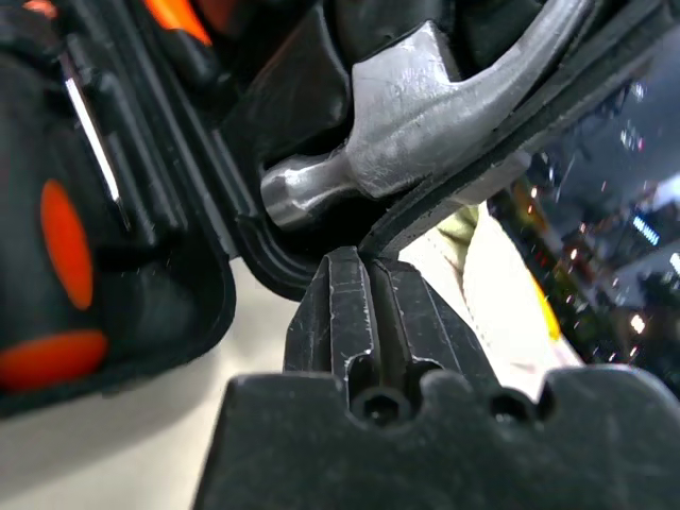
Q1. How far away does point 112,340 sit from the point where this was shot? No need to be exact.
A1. About 11 cm from the camera.

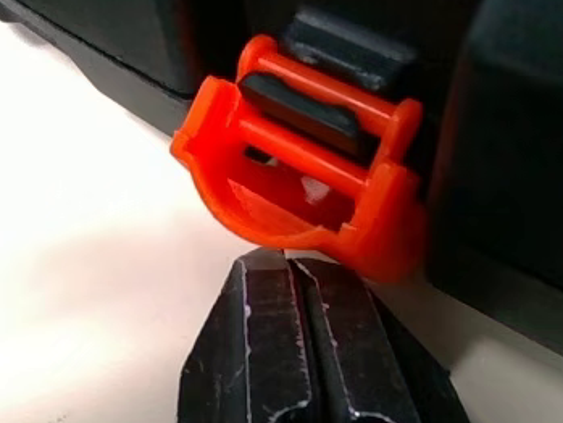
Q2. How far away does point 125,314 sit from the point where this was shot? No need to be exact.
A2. About 11 cm from the camera.

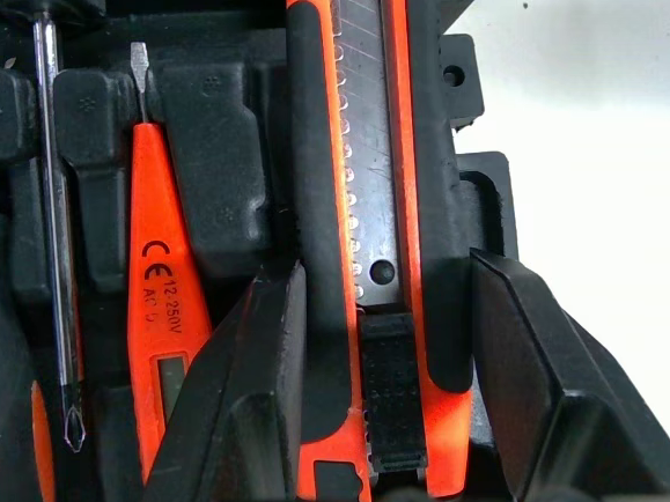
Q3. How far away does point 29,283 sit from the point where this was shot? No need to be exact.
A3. About 9 cm from the camera.

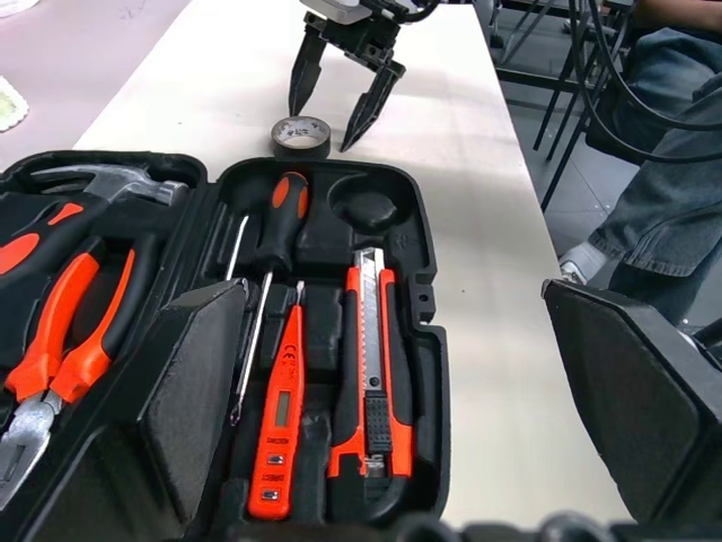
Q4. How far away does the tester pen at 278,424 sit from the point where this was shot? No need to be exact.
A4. About 20 cm from the camera.

